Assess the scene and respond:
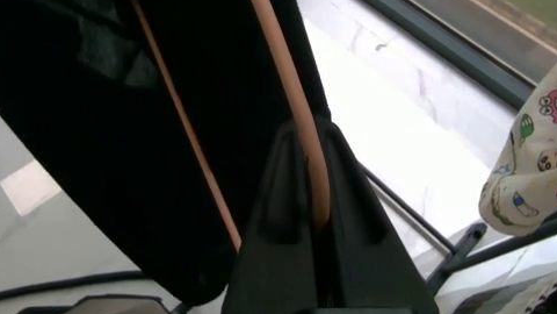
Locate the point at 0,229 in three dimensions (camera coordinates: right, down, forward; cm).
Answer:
(-73.3, 19.1, 98.4)

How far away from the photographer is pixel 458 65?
1301 mm

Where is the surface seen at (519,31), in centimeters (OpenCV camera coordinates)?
(77.2, -40.0, 117.9)

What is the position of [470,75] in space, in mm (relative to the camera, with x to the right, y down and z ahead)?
(667, -285, 1289)

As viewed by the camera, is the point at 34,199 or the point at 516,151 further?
the point at 34,199

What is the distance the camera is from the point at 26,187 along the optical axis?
1044 millimetres

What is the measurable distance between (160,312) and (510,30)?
4.260ft

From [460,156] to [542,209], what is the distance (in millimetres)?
747

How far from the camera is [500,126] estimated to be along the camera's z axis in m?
1.212

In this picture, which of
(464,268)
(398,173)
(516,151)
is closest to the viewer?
(516,151)

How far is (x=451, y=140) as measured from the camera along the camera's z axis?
1.185 m

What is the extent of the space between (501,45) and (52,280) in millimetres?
1514

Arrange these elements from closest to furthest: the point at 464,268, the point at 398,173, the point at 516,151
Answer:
the point at 516,151, the point at 464,268, the point at 398,173

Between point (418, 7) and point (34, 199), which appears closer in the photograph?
point (34, 199)

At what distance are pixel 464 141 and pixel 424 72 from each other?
0.920 ft

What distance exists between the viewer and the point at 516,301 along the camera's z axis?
676mm

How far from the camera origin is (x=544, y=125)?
50.3cm

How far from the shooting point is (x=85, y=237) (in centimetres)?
100.5

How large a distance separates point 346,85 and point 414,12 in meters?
0.405

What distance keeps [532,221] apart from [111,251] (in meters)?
0.942

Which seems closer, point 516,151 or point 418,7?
point 516,151

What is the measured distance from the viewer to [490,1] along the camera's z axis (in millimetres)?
1193

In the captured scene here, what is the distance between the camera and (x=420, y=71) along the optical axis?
130.0 centimetres
